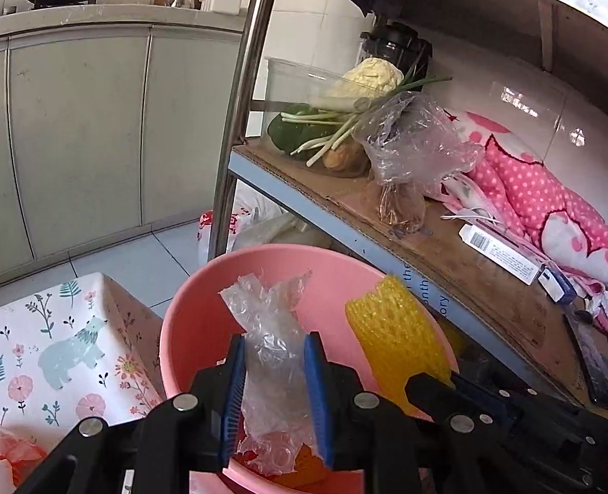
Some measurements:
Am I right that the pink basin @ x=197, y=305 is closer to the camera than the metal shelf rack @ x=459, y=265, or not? Yes.
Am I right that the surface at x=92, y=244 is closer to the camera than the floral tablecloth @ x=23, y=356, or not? No.
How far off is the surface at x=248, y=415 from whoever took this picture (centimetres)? 12 centimetres.
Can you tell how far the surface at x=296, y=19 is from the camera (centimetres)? 79 centimetres.
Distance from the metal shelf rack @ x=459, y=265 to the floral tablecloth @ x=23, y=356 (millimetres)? 444 millimetres.
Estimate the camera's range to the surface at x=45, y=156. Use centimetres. 60 centimetres.
